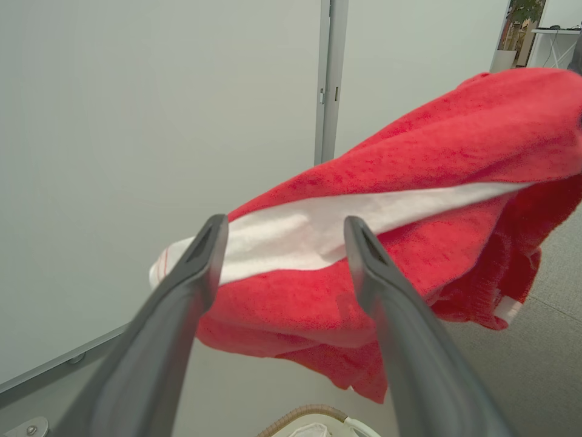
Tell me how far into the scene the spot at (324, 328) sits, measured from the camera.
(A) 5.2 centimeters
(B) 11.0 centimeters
(B)
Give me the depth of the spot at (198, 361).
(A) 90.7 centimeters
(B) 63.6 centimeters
(B)
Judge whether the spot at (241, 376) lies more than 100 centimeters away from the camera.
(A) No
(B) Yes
(A)
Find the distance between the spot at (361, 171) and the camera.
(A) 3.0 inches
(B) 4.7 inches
(B)
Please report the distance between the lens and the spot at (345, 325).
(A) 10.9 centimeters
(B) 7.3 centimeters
(A)
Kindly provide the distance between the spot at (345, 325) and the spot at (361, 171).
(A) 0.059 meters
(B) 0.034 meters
(A)
